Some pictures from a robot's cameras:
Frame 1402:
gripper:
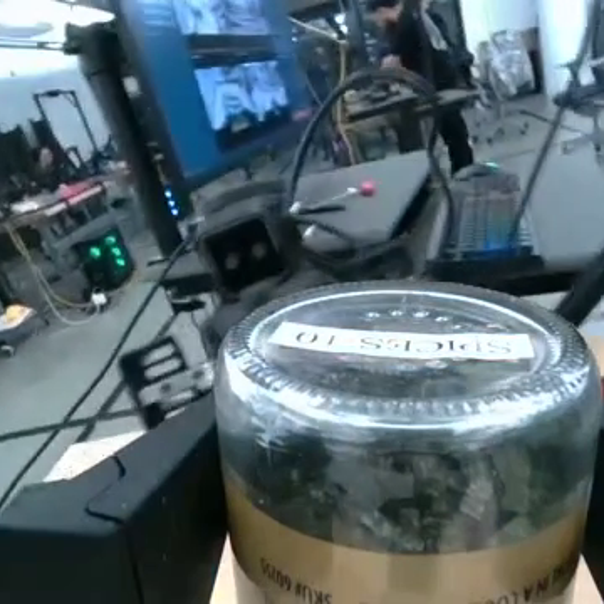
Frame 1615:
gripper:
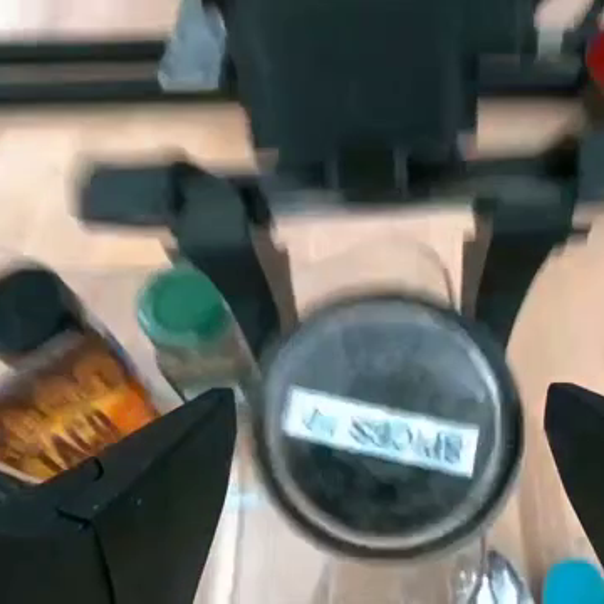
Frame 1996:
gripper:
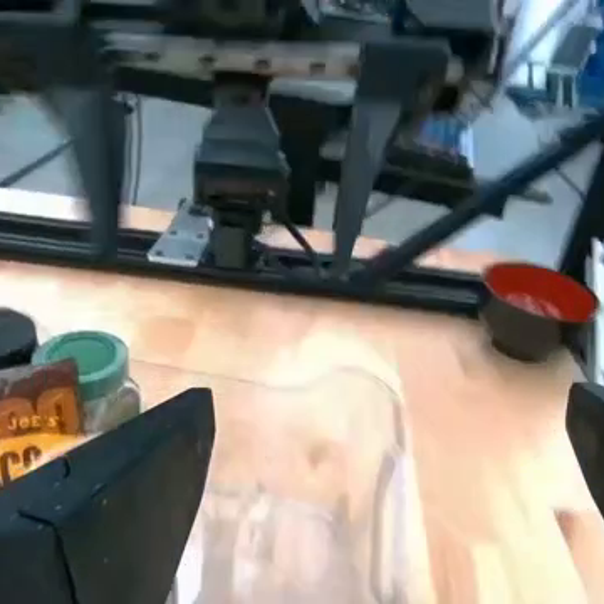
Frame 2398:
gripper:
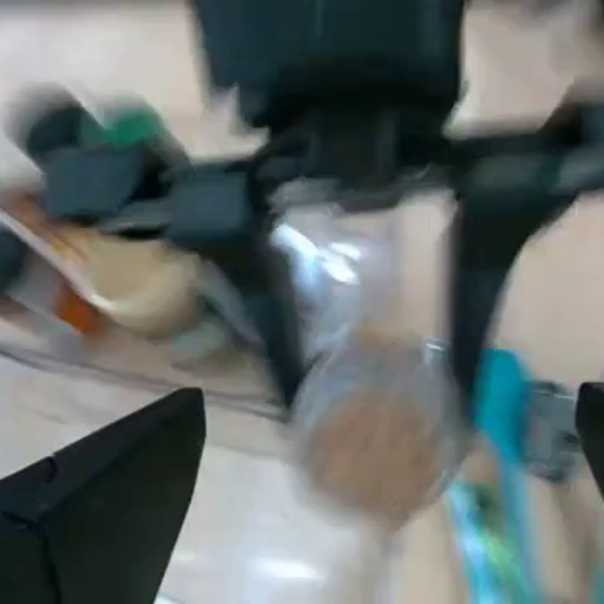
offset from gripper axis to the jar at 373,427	left 1mm / down 19mm
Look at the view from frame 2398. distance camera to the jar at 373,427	135mm
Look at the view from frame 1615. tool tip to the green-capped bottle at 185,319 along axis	127mm
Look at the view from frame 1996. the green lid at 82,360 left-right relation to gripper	left
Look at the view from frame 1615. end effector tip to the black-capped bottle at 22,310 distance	193mm
